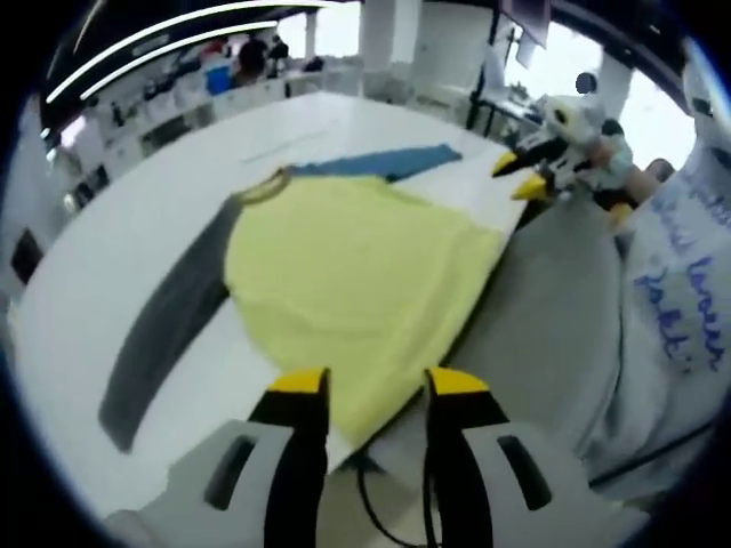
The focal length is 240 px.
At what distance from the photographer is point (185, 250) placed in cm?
30.6

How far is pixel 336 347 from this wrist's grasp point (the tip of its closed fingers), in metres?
0.13

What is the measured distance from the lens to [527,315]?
0.27 m

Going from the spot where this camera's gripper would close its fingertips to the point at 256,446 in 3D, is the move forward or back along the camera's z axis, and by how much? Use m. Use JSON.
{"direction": "back", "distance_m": 0.077}

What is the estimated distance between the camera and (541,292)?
268 millimetres

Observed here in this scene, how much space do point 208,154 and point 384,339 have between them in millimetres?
715

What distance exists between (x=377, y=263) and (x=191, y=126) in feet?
11.27

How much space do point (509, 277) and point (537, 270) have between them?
4.6cm

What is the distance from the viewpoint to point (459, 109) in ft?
6.24

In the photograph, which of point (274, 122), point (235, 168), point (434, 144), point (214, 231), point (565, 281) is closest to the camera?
point (565, 281)

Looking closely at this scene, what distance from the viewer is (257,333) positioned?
241 mm

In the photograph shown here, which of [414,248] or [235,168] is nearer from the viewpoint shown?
[414,248]

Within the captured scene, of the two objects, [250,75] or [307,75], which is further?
[307,75]

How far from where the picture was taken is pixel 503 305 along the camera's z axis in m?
0.30

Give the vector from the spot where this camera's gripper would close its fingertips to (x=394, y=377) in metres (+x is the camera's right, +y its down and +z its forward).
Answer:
(0.022, 0.060, 0.103)

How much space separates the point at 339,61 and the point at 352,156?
2.66 metres

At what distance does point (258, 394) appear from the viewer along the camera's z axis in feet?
0.66

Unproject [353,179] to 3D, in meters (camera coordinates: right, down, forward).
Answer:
(-0.042, -0.170, 0.450)

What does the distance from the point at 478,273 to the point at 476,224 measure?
0.12m

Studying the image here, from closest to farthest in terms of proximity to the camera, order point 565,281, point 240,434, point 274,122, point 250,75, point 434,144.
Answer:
point 240,434
point 565,281
point 434,144
point 274,122
point 250,75

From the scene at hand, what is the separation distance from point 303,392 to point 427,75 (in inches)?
211.98

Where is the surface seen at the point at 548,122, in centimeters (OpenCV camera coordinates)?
(24.3, -20.2, 22.8)

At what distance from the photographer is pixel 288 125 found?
2.240ft

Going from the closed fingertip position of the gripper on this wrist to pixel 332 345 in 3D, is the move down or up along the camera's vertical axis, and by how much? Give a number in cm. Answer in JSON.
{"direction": "down", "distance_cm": 3.2}

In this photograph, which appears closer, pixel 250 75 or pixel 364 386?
pixel 364 386

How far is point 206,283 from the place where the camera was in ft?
0.90

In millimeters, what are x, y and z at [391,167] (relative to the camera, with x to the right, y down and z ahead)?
(35, -219, 500)
